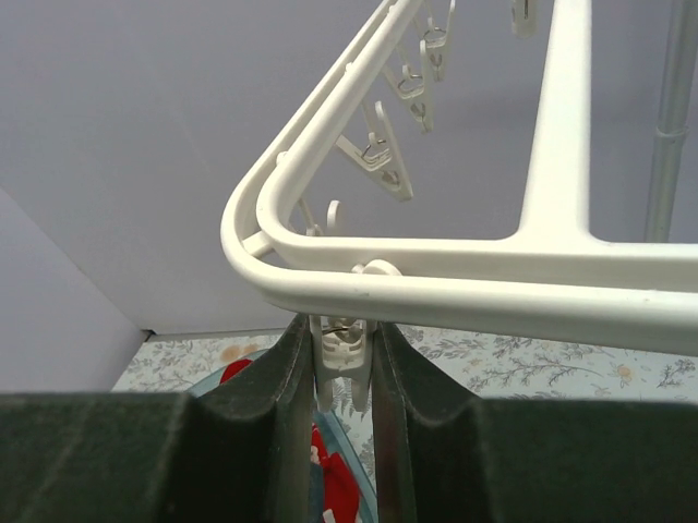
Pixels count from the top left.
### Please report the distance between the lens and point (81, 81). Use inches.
Around 21.6 inches.

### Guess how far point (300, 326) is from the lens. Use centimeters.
Around 11.8 centimeters.

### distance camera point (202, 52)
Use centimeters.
Around 49.5 centimeters.

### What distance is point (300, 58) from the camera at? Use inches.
Around 18.7 inches.

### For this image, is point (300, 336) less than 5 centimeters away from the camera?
No.

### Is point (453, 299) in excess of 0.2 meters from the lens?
No.

